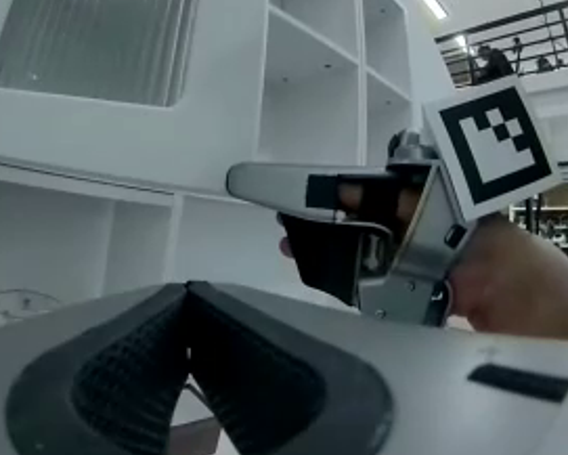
Between pixel (143, 313) and pixel (13, 340), the one more in the foreground is pixel (13, 340).
Pixel (348, 114) has a depth from the camera of 66 centimeters.
The distance separating pixel (101, 319) and pixel (307, 82) is roughly 75 centimeters.
distance from pixel (338, 68) to pixel (348, 114) is roughly 11 centimeters
